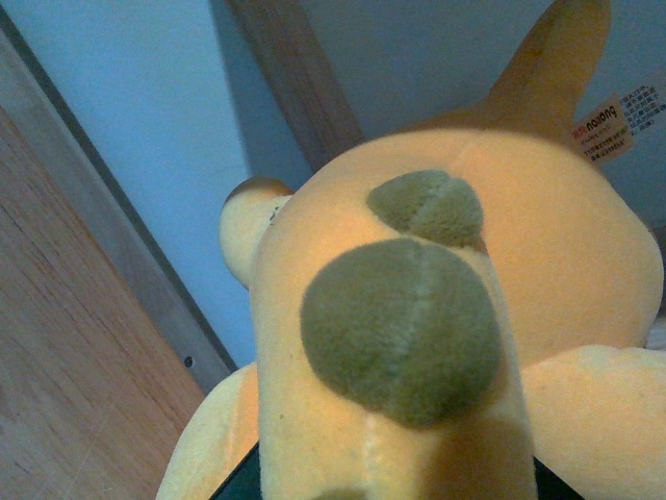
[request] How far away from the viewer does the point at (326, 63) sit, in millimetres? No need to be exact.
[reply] 279
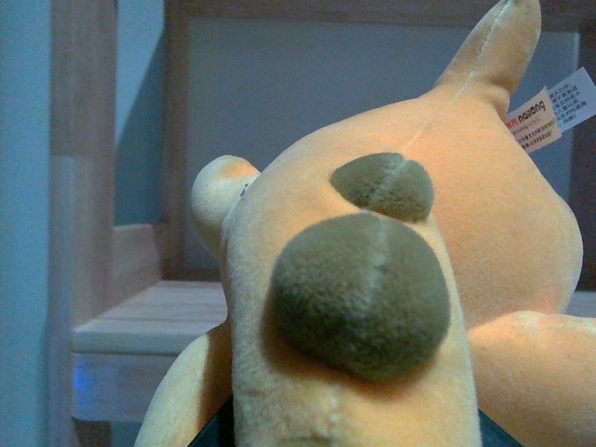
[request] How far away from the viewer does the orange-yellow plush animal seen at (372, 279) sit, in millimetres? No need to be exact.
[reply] 50
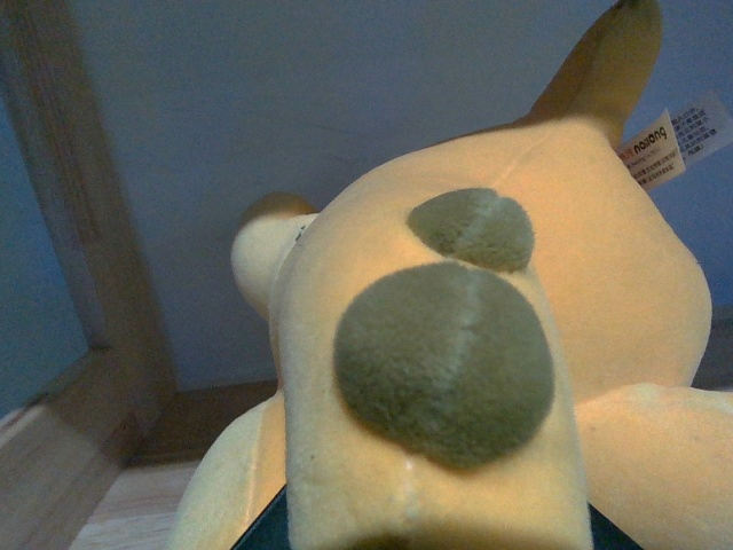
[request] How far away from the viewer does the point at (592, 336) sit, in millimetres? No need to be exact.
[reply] 105
